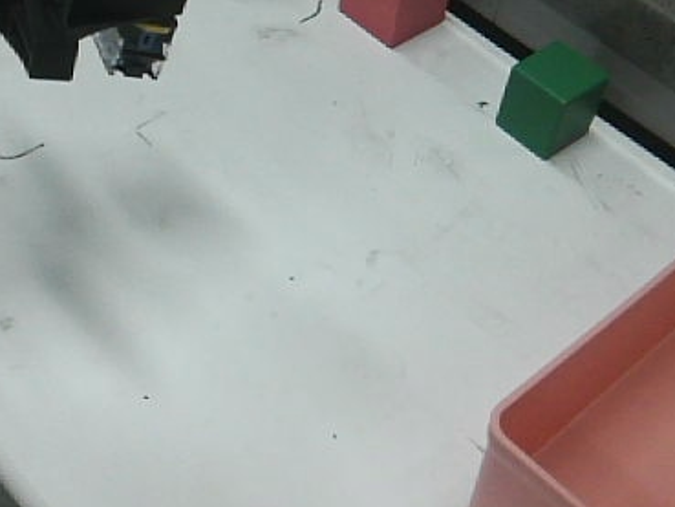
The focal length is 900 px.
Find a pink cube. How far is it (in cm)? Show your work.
Pixel: (394, 4)
Opposite edges: (341, 8), (445, 8)
Size in the image = 445 - 341 = 104 px
True size ≈ 7.9 cm
Depth = focal length * true size / size in the image = 900 * 7.9 / 104 = 68.4 cm
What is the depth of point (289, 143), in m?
0.62
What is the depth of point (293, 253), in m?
0.56
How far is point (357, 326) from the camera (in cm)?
53.5
